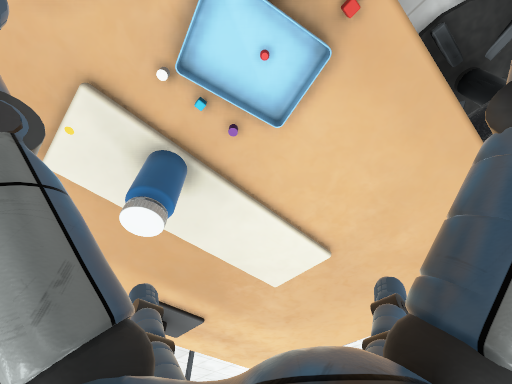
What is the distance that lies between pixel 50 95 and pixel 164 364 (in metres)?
0.426

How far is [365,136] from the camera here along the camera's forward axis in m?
0.418

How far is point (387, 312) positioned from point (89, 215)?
0.560 m

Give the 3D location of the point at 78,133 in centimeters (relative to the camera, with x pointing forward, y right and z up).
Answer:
(39.6, -26.4, 8.7)

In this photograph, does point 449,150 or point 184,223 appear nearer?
point 449,150

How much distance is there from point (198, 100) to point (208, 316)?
0.669 meters

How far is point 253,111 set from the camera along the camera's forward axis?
376 mm

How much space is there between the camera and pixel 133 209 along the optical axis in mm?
325

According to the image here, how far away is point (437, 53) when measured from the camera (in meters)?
0.993

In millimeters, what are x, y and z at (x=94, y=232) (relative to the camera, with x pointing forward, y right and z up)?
(563, -342, -86)

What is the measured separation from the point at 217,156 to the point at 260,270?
1.014 ft

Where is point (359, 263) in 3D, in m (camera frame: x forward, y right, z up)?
(0.632, 0.246, -0.170)

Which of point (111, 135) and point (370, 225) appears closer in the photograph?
point (111, 135)

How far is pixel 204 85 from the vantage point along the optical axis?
349mm

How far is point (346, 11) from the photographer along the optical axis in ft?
0.989

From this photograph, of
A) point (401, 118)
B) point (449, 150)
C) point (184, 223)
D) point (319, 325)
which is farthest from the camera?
point (319, 325)

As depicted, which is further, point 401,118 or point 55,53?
point 401,118

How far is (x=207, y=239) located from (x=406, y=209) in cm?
40.0

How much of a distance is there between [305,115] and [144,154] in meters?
0.256

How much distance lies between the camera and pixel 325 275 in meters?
0.664

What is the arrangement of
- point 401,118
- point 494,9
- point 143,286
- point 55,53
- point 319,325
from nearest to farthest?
point 143,286 → point 55,53 → point 401,118 → point 319,325 → point 494,9

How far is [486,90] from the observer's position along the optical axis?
904mm

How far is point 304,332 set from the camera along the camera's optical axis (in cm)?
87.6
